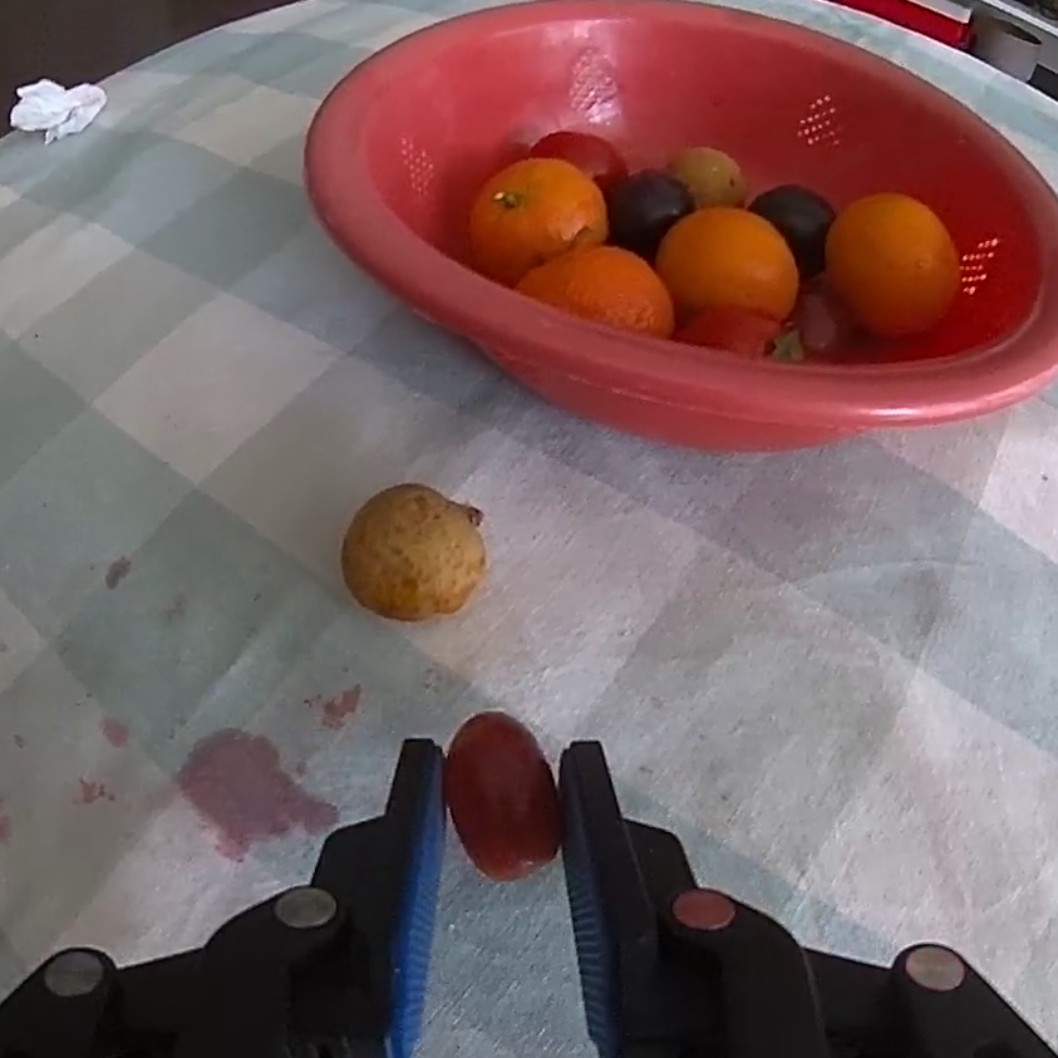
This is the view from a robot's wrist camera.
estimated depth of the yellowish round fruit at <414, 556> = 5.5 inches
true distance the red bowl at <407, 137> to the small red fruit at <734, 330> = 4.0 inches
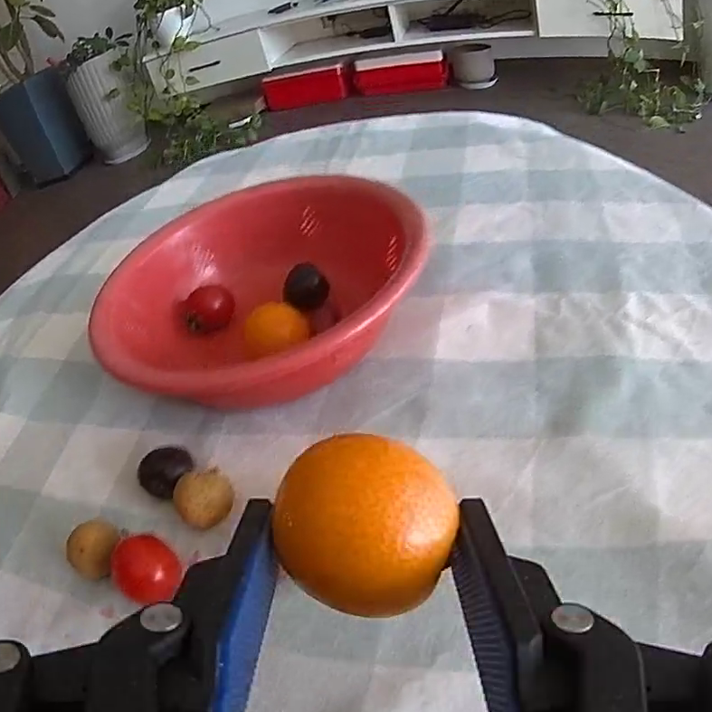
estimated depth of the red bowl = 13.4 inches
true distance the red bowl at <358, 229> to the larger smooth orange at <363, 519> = 10.5 inches
